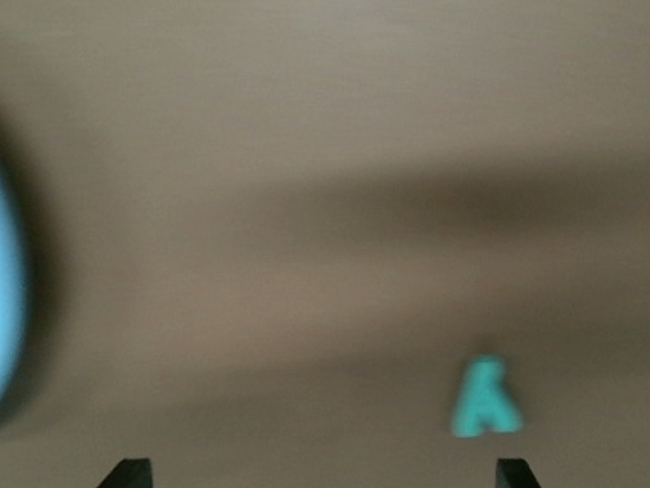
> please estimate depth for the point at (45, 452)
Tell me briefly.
The distance between the lens and the point at (45, 452) is 28 cm.
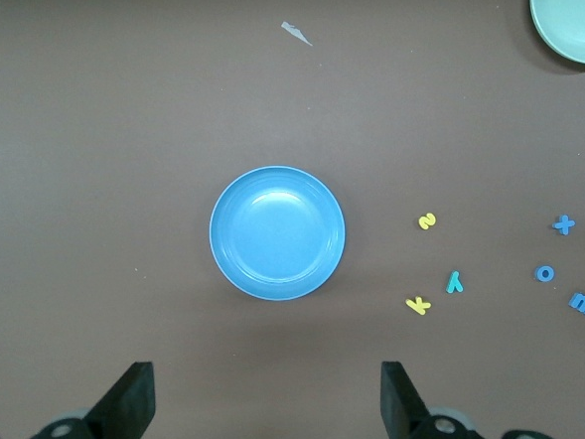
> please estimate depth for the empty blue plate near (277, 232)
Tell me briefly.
The distance between the lens and the empty blue plate near (277, 232) is 58 cm.
